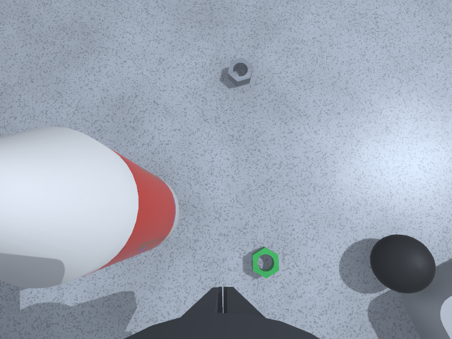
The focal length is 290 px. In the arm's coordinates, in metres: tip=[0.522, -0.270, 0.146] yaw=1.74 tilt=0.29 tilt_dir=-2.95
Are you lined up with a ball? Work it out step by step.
Ball: at (402, 263)
Where the gripper would land: (225, 265)
Error right in the picture ≈ 0.116 m
Error up in the picture ≈ 0.003 m
Picture right, in the arm's axes = (cos(yaw), sin(yaw)) = (cos(1.74), sin(1.74)) = (-0.168, 0.986)
Picture up, in the arm's axes = (-sin(yaw), cos(yaw)) = (-0.986, -0.168)
Move = error right * picture right + error up * picture up = 0.116 * (-0.168, 0.986) + 0.003 * (-0.986, -0.168) = (-0.022, 0.114) m
New position = tip + move = (0.522, -0.270) + (-0.022, 0.114) = (0.500, -0.156) m
Length of the move = sqrt((-0.022)^2 + 0.114^2) = 0.116 m
Lined up (within 0.02 m)? 0.116 >= 0.02, so no
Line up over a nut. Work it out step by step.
Nut: at (268, 270)
Where the gripper would land: (225, 265)
Error right in the picture ≈ 0.032 m
Error up in the picture ≈ -0.003 m
Picture right, in the arm's axes = (cos(yaw), sin(yaw)) = (cos(1.74), sin(1.74)) = (-0.168, 0.986)
Picture up, in the arm's axes = (-sin(yaw), cos(yaw)) = (-0.986, -0.168)
Move = error right * picture right + error up * picture up = 0.032 * (-0.168, 0.986) + (-0.003) * (-0.986, -0.168) = (-0.002, 0.032) m
New position = tip + move = (0.522, -0.270) + (-0.002, 0.032) = (0.520, -0.238) m
Length of the move = sqrt((-0.002)^2 + 0.032^2) = 0.032 m
Lined up to begin with (within 0.02 m)? 0.032 >= 0.02, so no
